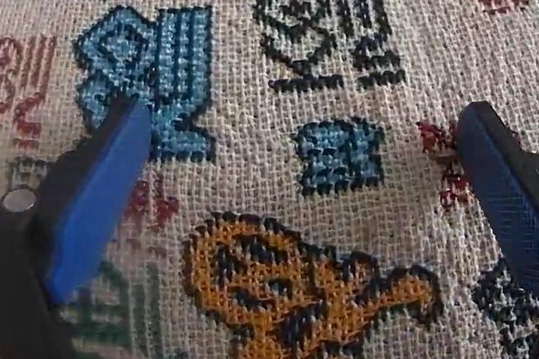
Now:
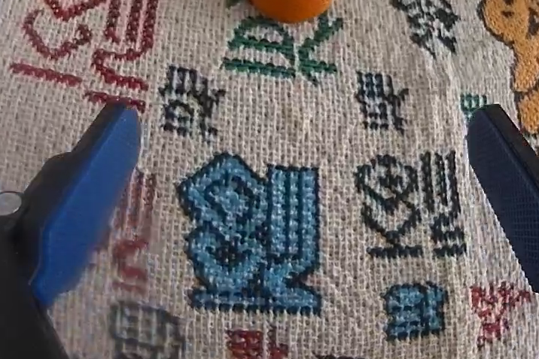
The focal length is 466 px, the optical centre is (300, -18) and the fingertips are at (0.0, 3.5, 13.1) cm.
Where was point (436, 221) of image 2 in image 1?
[358, 46]
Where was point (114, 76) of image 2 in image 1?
out of view
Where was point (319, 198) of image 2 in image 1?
[211, 33]
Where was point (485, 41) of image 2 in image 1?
out of view
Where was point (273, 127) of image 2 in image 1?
out of view
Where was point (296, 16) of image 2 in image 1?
out of view
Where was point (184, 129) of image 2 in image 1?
out of view
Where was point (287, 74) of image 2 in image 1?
out of view
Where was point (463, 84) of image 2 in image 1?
out of view
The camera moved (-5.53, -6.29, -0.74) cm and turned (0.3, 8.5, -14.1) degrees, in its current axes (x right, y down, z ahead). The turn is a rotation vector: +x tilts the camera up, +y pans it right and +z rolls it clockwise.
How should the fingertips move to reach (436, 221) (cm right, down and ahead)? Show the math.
Match in image 1: (358, 46)
Lens distortion: too large to triangulate
Depth ≈ 14.2 cm
Right of the camera ≈ 4.7 cm
Down from the camera ≈ 8.4 cm
Offset = (right, down, depth) - fingertips = (4.7, 8.4, 14.2) - (0.0, 3.5, 13.1) = (4.7, 4.9, 1.1) cm
Would the fingertips close on that exact spot? no
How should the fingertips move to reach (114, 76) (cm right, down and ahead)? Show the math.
Match in image 1: out of view, so can't triangulate
Depth ≈ 14.3 cm
Right of the camera ≈ -6.2 cm
Down from the camera ≈ 3.1 cm
Offset = (right, down, depth) - fingertips = (-6.2, 3.1, 14.3) - (0.0, 3.5, 13.1) = (-6.2, -0.4, 1.2) cm
Would the fingertips close on that exact spot? no
